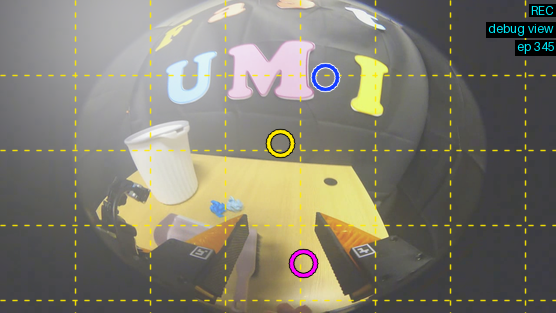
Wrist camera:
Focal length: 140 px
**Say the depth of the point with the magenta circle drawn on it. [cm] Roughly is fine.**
about 18 cm

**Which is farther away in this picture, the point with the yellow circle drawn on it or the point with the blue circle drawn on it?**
the point with the yellow circle drawn on it

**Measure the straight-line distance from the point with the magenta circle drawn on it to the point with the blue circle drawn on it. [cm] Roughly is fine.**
about 60 cm

